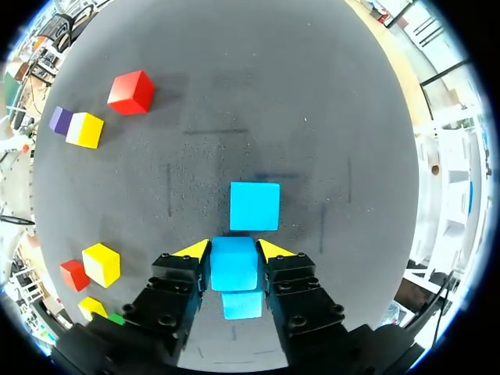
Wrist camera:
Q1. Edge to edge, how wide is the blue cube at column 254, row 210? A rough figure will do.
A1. 0.03 metres

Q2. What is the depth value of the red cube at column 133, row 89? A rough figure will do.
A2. 0.10 metres

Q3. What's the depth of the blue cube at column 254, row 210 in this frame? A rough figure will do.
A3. 0.10 metres

